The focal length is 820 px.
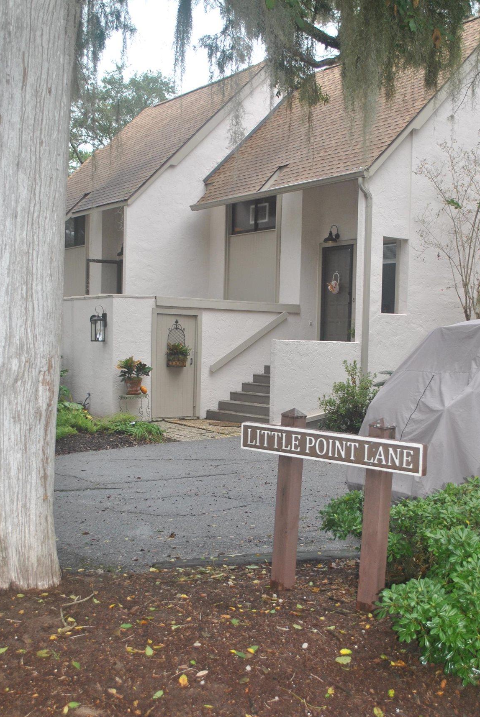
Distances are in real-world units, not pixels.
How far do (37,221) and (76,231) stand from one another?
18332 millimetres

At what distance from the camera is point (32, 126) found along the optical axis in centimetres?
429

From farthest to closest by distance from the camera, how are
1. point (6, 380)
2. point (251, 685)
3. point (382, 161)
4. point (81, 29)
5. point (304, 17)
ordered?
point (382, 161)
point (304, 17)
point (81, 29)
point (6, 380)
point (251, 685)

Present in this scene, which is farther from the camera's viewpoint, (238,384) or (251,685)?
(238,384)

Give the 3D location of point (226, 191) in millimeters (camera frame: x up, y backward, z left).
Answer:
(3627, -18125, 300)

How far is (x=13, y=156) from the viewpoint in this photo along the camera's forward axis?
13.9ft

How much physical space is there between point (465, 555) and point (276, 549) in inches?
47.0

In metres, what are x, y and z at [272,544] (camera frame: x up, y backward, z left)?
(-1.45, -6.34, -0.25)

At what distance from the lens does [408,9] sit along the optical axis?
19.4ft

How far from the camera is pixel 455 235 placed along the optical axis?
15659mm

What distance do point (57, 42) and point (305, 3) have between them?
2.86 meters

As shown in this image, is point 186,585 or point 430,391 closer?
point 186,585

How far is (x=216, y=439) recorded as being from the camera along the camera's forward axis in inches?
520

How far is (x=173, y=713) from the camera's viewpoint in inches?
129

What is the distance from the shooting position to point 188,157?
745 inches

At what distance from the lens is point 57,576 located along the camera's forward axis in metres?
4.36

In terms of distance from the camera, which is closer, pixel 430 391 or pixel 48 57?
pixel 48 57

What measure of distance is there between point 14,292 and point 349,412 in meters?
9.86

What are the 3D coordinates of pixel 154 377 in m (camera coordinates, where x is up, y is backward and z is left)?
(-0.37, -15.61, 1.62)

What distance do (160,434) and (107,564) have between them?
7.49 meters

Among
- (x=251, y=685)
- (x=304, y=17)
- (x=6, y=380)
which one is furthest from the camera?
(x=304, y=17)

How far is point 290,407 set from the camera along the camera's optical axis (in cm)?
1450

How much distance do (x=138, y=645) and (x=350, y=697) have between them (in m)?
0.98
